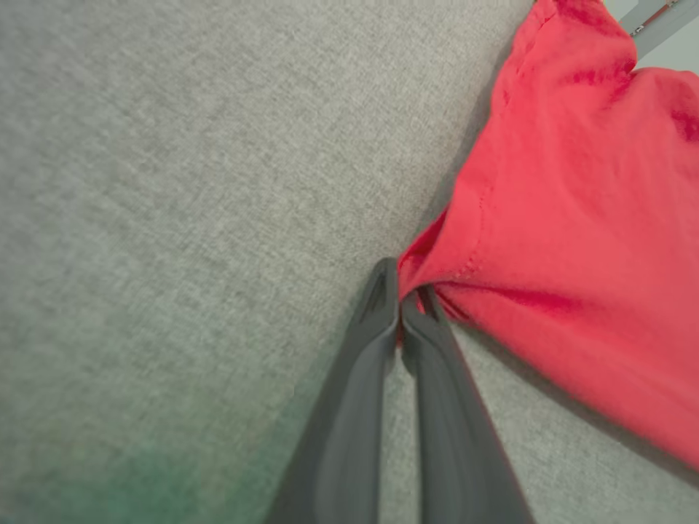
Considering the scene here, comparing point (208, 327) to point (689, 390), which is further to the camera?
point (689, 390)

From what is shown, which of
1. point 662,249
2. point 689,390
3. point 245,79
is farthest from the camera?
point 662,249

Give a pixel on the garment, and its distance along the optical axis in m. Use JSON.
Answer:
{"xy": [613, 255], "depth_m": 0.143}

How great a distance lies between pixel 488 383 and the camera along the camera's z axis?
10.8 cm

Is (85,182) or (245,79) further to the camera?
(245,79)

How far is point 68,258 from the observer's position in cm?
7.8

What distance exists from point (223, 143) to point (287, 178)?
0.061 ft

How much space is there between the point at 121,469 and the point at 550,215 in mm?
150

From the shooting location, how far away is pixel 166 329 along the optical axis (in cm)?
8.2

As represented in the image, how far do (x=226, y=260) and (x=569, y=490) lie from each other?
0.417 feet

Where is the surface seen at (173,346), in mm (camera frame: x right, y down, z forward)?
(-38, 19, 82)

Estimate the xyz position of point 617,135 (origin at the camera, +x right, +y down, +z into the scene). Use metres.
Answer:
(0.140, -0.066, 0.167)

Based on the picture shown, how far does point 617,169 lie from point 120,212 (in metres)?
0.21

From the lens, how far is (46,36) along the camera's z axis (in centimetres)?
8.7

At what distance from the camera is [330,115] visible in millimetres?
113

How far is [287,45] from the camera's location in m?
0.12

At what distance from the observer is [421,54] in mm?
142

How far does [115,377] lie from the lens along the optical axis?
0.08 m
